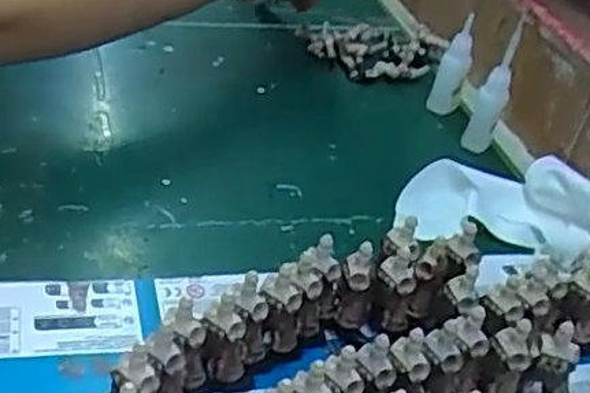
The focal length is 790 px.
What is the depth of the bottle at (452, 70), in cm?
66.3
